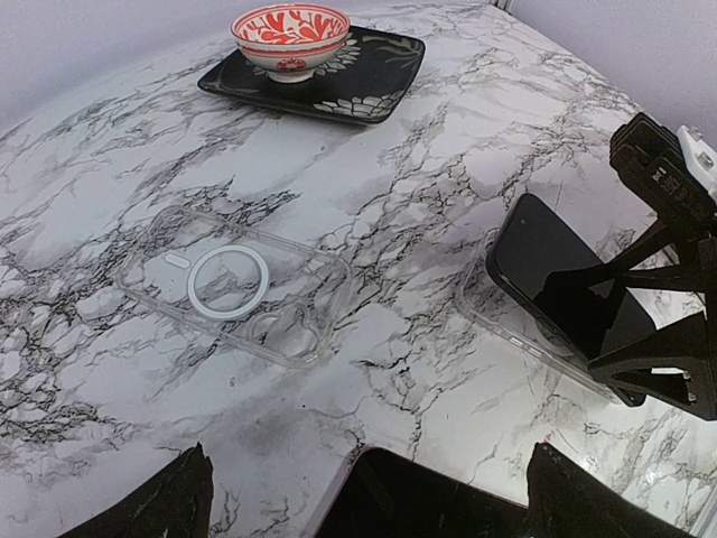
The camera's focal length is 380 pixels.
From the lens, the marble tabletop at (448, 169) is about 304 millimetres away.
From the lens, the ringed case at (230, 285) is about 232 millimetres away.
From the lens, the black plate at (370, 84) is about 347 millimetres away.
From the lens, the red-patterned bowl at (291, 31) is about 346 millimetres away.
From the lens, the spot at (422, 28) is about 464 millimetres away.
